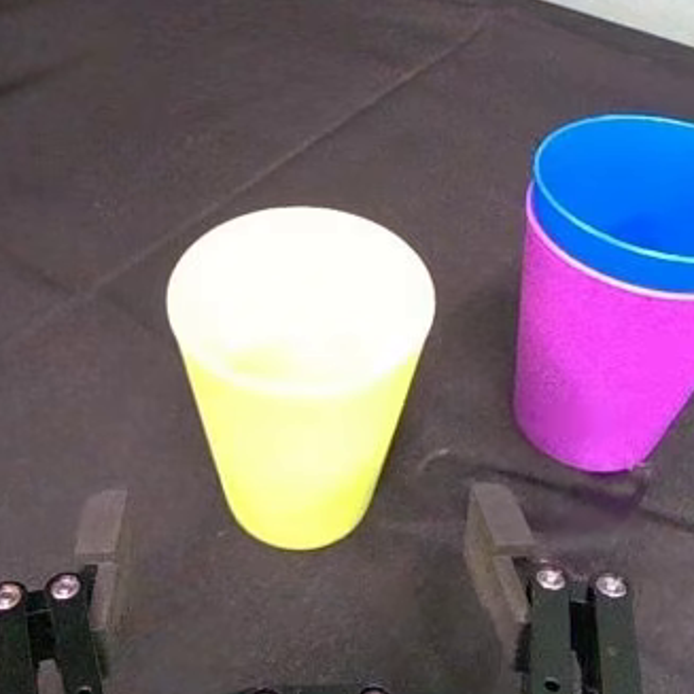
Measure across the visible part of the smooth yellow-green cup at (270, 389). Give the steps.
True size ≈ 8.7 cm
Endpoints: (231, 506), (331, 210)
Apparent size = √((331 − 231)² + (506 − 210)²) = 312 px
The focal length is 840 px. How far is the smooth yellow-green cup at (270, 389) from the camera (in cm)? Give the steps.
Distance = focal length × true size / apparent size = 840 × 8.7 / 312 = 23.4 cm
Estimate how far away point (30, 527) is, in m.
0.25
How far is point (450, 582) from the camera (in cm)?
23.0
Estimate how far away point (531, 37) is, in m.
0.46
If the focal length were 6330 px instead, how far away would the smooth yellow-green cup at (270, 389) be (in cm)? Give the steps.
Distance = focal length × true size / apparent size = 6330 × 8.7 / 312 = 176.5 cm
